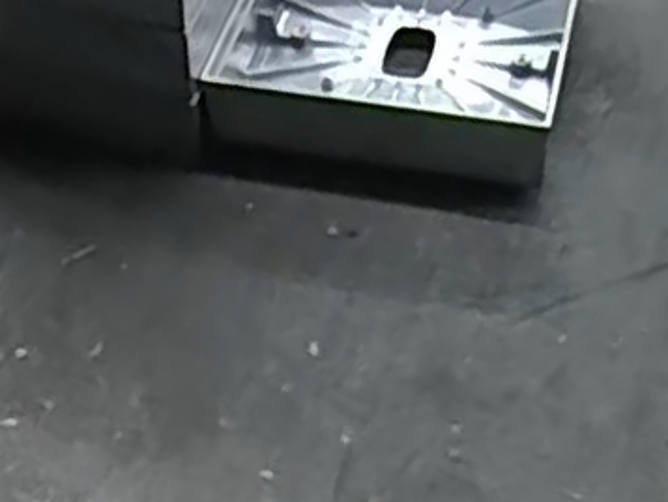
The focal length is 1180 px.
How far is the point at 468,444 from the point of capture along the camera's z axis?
0.385m

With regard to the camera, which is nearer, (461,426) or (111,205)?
(461,426)

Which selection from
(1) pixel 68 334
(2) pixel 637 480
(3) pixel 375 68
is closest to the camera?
(2) pixel 637 480

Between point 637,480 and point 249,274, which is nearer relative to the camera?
point 637,480

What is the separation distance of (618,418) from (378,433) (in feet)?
0.260

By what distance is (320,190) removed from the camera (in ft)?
1.528

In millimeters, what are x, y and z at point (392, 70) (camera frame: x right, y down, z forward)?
(24, -75, 494)

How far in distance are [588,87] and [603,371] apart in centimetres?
14.6

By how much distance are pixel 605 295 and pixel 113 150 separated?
0.663 feet

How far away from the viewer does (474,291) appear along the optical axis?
42.7 cm

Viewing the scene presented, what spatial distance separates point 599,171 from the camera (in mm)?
461

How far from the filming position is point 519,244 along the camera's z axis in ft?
1.442

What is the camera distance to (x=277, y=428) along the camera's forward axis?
1.289 ft

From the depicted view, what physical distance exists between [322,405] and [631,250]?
0.130m

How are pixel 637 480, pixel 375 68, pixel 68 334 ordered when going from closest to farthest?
pixel 637 480
pixel 68 334
pixel 375 68

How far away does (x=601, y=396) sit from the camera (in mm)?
392

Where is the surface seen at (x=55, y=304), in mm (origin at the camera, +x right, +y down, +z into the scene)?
(-101, 19, 432)

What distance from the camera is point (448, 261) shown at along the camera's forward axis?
436 mm

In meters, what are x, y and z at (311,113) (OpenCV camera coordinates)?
(-0.008, -0.052, 0.453)

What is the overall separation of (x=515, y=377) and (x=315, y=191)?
0.380 ft

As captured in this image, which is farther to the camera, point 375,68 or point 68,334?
point 375,68

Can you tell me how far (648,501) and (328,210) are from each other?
16.5cm

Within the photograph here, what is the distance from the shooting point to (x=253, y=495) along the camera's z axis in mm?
378
